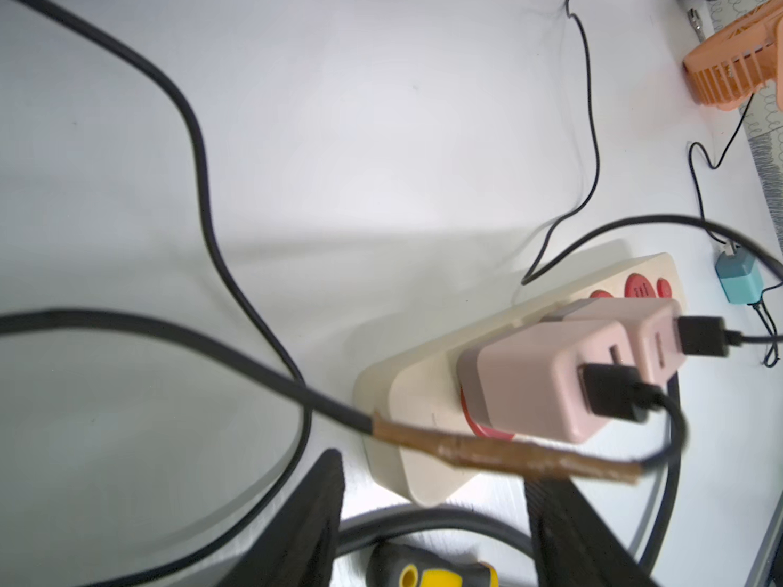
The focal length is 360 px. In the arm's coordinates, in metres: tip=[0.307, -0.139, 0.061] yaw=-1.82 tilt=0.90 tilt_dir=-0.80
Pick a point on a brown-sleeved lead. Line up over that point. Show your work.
Brown-sleeved lead: at (497, 455)
Spot straight below the gripper: (383, 446)
Gap right in the image ≈ -0.012 m (measured parallel to the ground, though from here the point appears right of the landing spot)
Gap up in the image ≈ 0.010 m (measured parallel to the ground, though from here the point appears below the landing spot)
Image right, in the arm's axes = (cos(yaw), sin(yaw)) = (cos(-1.82), sin(-1.82)) = (-0.247, -0.969)
Image up, in the arm's axes = (-sin(yaw), cos(yaw)) = (0.969, -0.247)
Move = gap right × image right + gap up × image up = -0.012 × (-0.247, -0.969) + 0.010 × (0.969, -0.247) = (0.013, 0.009) m
New position = tip + move = (0.307, -0.139) + (0.013, 0.009) = (0.320, -0.130) m
Length of the move = √(0.013² + 0.009²) = 0.016 m
Lined up before moving (within 0.02 m)? 0.016 < 0.02, so yes
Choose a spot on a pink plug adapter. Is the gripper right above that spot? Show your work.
Pink plug adapter: at (518, 373)
Spot straight below the gripper: (383, 446)
Gap right in the image ≈ 0.023 m
Gap up in the image ≈ 0.022 m
Image right, in the arm's axes = (cos(yaw), sin(yaw)) = (cos(-1.82), sin(-1.82)) = (-0.247, -0.969)
Image up, in the arm's axes = (-sin(yaw), cos(yaw)) = (0.969, -0.247)
Move = gap right × image right + gap up × image up = 0.023 × (-0.247, -0.969) + 0.022 × (0.969, -0.247) = (0.016, -0.028) m
New position = tip + move = (0.307, -0.139) + (0.016, -0.028) = (0.323, -0.167) m
Length of the move = √(0.016² + (-0.028)²) = 0.032 m
Lined up (within 0.02 m)? 0.032 ≥ 0.02, so no
